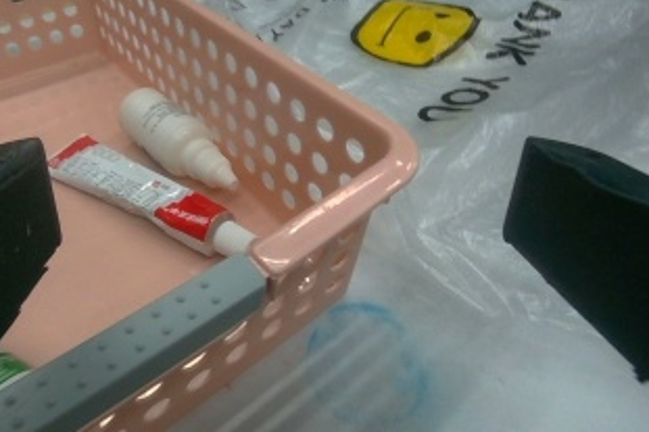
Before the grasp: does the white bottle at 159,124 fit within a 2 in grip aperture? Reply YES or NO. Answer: YES.
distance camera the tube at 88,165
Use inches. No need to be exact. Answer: Close to 9 in.
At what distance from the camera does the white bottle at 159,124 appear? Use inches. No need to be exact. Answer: Estimated at 9 in.
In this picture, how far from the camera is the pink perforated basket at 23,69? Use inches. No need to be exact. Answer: I'd estimate 12 in.
